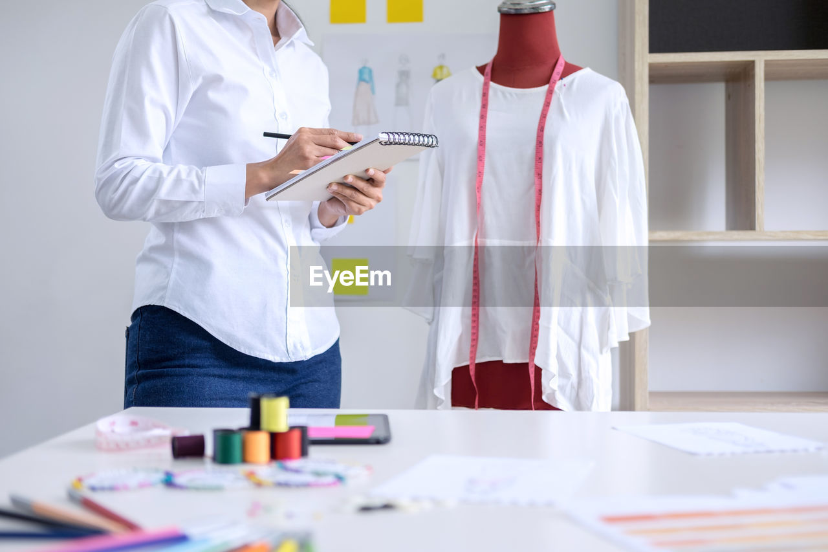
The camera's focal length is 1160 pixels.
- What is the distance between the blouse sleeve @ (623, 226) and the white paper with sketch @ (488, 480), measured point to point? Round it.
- Estimated: 114cm.
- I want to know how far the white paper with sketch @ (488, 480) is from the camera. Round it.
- Roughly 135cm from the viewpoint.
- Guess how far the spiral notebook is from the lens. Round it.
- 187cm from the camera.
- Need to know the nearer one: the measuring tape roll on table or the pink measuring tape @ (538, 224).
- I'd say the measuring tape roll on table.
